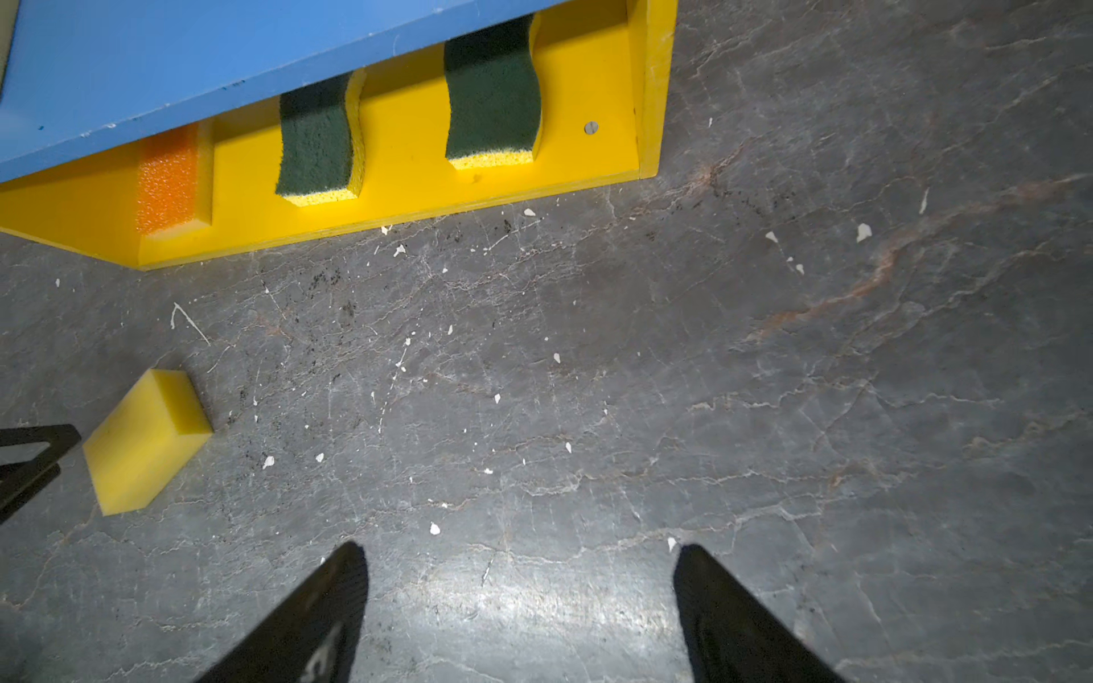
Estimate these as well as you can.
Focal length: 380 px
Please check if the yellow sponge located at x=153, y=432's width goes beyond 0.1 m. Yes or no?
No.
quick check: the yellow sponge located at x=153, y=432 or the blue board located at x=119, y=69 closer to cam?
The blue board.
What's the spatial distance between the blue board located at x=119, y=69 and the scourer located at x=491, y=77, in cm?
Approx. 21.2 cm.
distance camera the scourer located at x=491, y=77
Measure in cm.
Approx. 27.2 cm.
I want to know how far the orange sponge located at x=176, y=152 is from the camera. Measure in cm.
Approx. 36.3 cm.
